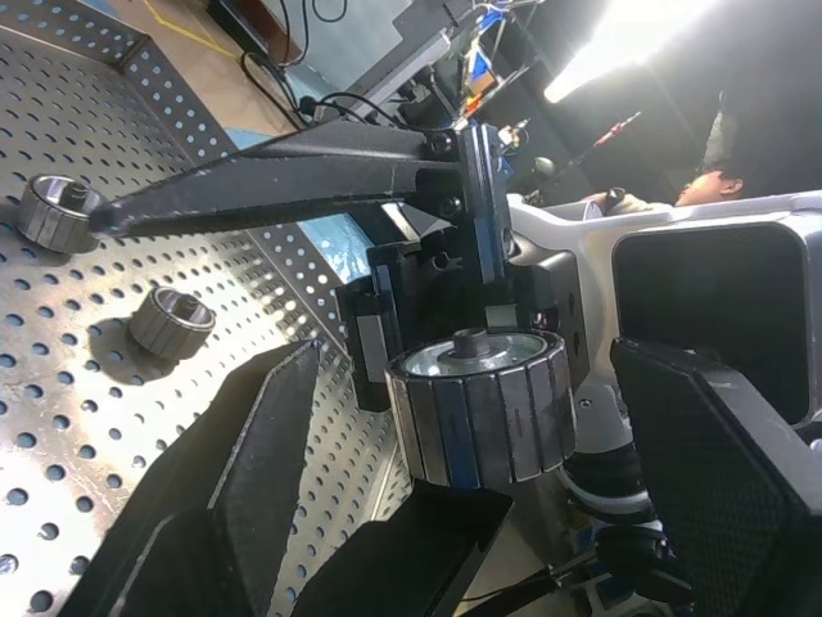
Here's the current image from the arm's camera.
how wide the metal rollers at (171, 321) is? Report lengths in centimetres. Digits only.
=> 3.3
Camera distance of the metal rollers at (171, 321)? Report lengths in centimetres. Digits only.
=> 23.6
